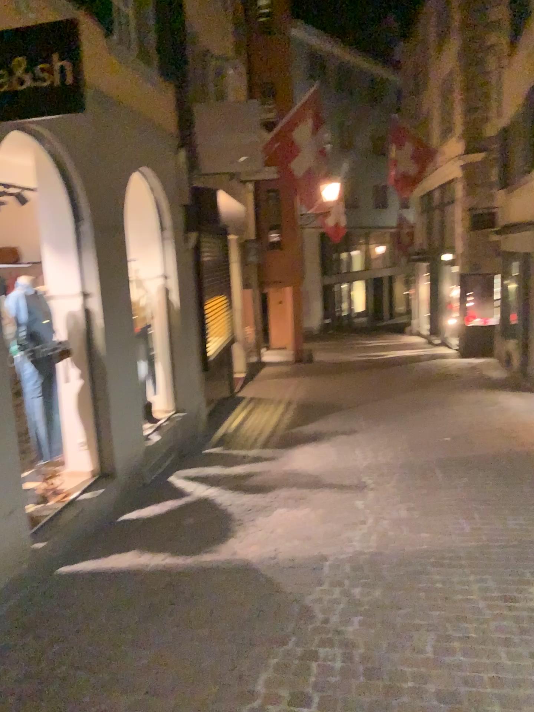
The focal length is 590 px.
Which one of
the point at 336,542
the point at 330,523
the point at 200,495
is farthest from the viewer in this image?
the point at 200,495

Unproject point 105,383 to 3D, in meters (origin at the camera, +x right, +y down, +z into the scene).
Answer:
(-1.28, 0.28, 4.73)

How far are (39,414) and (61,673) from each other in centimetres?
187

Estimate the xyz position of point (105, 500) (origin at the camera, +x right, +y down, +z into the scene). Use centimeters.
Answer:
(-125, 119, 464)

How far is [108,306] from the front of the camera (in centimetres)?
471

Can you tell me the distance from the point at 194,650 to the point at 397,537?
5.82ft

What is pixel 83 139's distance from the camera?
4.47 m

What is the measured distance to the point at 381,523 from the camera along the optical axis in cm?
429

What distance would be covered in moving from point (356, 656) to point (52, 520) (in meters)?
2.23

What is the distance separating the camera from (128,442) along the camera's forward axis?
16.3 feet

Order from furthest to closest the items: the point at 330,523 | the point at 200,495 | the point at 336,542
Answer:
the point at 200,495
the point at 330,523
the point at 336,542

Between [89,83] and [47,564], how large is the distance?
3.58 m

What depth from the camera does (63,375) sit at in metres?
4.43

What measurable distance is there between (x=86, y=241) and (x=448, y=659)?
11.9 ft

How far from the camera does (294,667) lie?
264cm

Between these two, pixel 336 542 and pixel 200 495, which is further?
pixel 200 495

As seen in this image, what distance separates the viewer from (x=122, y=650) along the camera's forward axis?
111 inches

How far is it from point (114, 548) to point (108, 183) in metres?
2.77

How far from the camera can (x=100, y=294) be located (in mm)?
4641

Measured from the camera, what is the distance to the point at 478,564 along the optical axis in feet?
11.9

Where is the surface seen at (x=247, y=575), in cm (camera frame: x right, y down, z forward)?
(-11, 135, 353)
